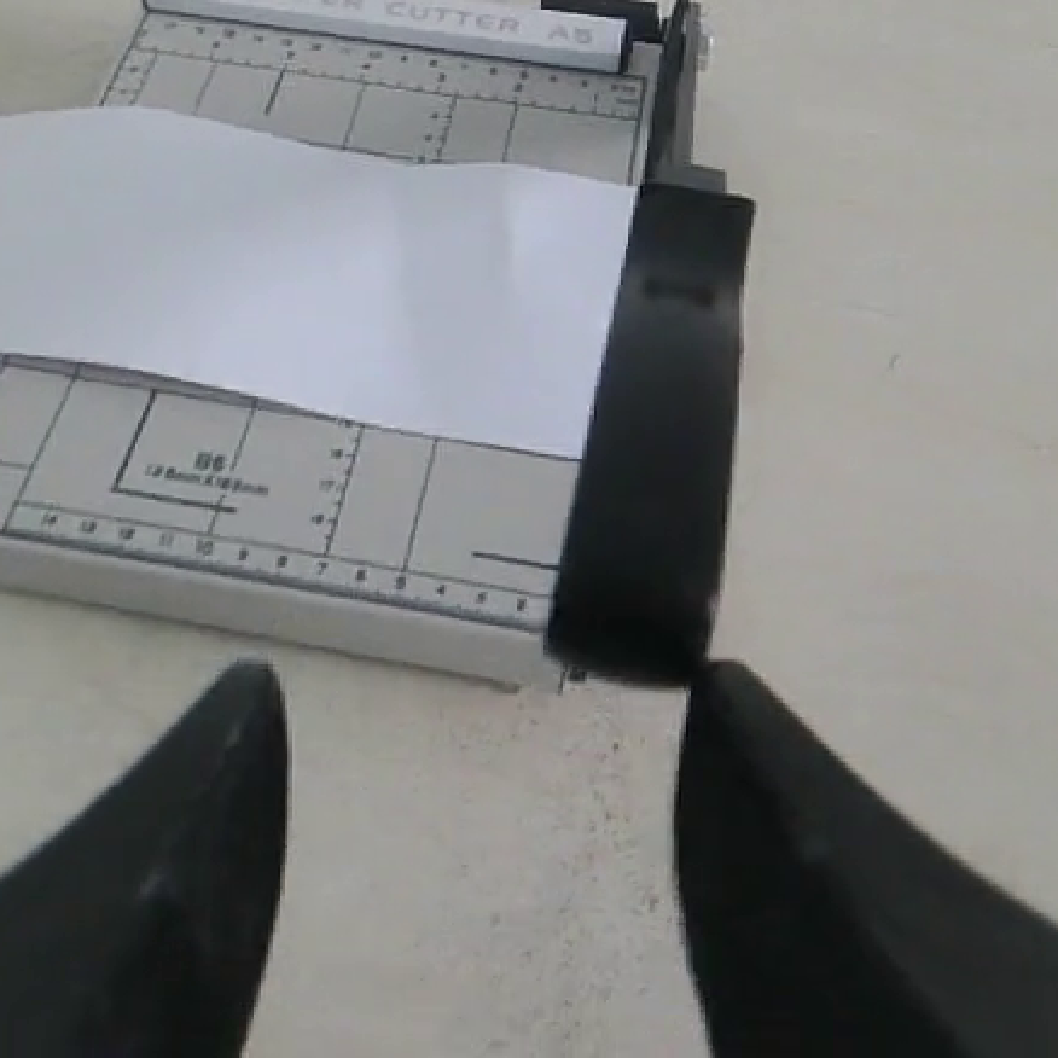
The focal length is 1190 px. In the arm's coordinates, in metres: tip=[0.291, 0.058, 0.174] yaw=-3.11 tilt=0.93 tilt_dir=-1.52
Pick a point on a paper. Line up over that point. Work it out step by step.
Paper: at (428, 298)
Where the gripper would land: (488, 1003)
Error right in the image ≈ -0.017 m
Error up in the image ≈ 0.177 m
Image right, in the arm's axes = (cos(yaw), sin(yaw)) = (cos(-3.11), sin(-3.11)) = (-1.000, -0.032)
Image up, in the arm's axes = (-sin(yaw), cos(yaw)) = (0.032, -1.000)
Move = error right × image right + error up × image up = -0.017 × (-1.000, -0.032) + 0.177 × (0.032, -1.000) = (0.023, -0.176) m
New position = tip + move = (0.291, 0.058) + (0.023, -0.176) = (0.314, -0.118) m
Length of the move = √(0.023² + (-0.176)²) = 0.177 m
Lined up before moving (within 0.02 m)? 0.177 ≥ 0.02, so no
